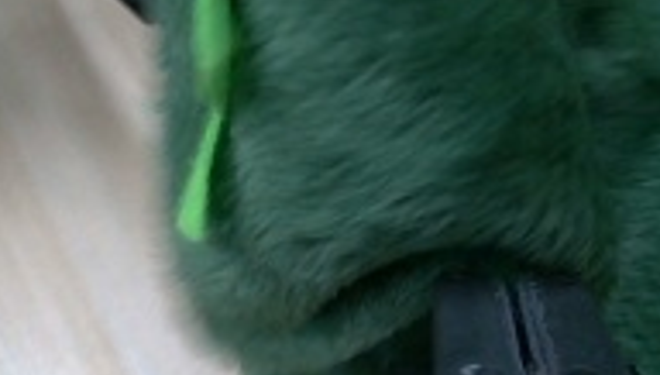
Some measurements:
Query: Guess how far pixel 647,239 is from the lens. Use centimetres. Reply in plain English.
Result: Looking through the camera, pixel 647,239 is about 9.4 centimetres away.
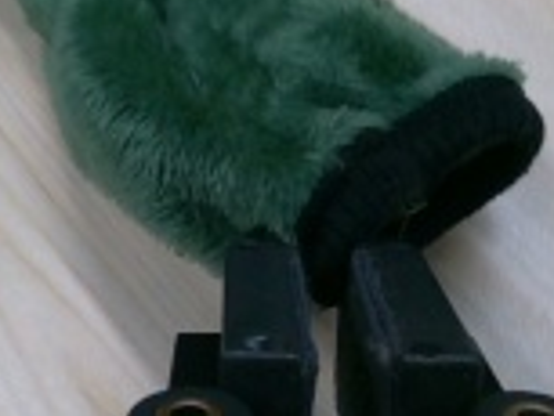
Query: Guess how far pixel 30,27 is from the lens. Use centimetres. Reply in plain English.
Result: Looking through the camera, pixel 30,27 is about 16.8 centimetres away.
